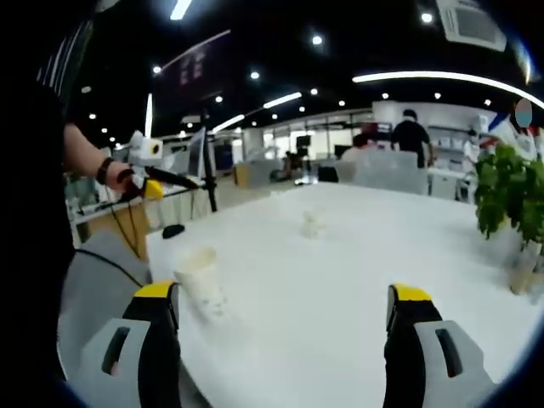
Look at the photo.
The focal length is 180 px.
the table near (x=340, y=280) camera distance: 0.3 m
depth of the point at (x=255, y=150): 5.5 m
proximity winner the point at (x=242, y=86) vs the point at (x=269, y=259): the point at (x=269, y=259)
